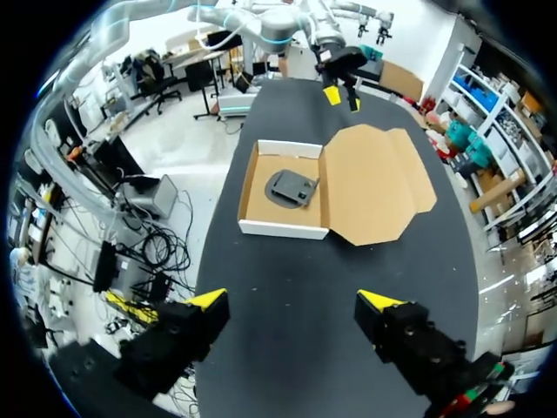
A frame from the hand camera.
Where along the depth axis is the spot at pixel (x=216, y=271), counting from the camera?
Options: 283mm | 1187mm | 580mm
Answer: 283mm
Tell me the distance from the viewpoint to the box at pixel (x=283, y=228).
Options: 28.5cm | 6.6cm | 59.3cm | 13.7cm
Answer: 28.5cm
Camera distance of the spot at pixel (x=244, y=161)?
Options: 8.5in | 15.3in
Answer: 15.3in
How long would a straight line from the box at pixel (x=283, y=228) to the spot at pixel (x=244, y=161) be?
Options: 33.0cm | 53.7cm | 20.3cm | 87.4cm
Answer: 20.3cm
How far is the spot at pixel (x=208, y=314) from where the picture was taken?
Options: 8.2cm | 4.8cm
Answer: 8.2cm
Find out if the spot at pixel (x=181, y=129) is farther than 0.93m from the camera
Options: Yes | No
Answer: Yes
